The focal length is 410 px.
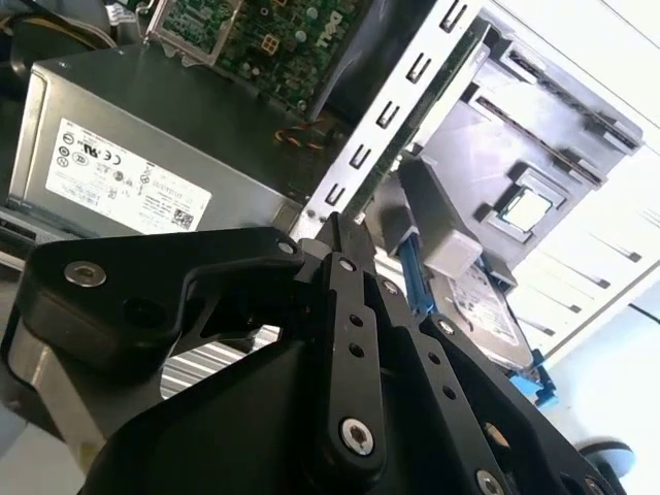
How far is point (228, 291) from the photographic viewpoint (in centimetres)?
9.7

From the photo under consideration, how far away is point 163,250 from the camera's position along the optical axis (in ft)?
0.285

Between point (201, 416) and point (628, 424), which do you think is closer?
point (201, 416)

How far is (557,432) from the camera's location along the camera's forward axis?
0.087 metres

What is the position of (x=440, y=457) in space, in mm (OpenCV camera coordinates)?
(18, 35, 67)

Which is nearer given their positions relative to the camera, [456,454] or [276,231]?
[456,454]

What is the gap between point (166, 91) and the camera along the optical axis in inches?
9.30

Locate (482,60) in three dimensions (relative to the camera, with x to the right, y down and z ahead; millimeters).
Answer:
(95, -116, 251)

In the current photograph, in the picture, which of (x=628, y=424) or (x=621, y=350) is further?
(x=628, y=424)

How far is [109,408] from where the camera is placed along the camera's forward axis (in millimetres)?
63

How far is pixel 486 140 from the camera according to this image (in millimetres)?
345

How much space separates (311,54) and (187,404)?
29.9cm

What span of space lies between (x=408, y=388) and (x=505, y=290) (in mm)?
332

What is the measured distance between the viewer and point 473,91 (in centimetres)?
30.9

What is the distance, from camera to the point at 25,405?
2.87 inches

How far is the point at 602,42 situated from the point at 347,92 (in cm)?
25.3

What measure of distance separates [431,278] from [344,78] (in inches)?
7.15

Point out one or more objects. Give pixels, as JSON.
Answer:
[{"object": "strip", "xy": [418, 111]}]
